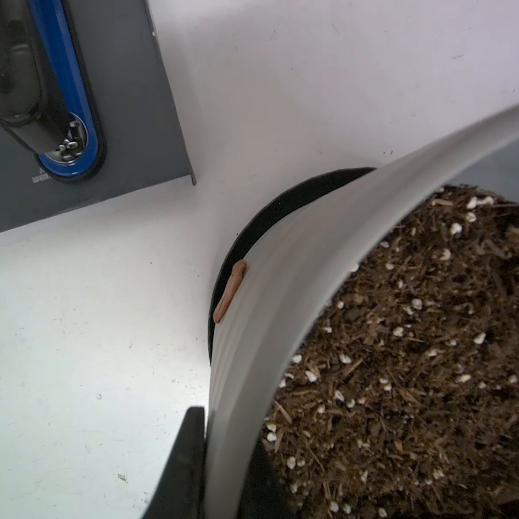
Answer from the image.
Query: Is the soil found on the right side of the jaws from the camera's view? Return a boolean.
Result: True
Query: Moving forward 7 cm along where it's aimed, does the hand stay short of the soil? Return a boolean.
Result: False
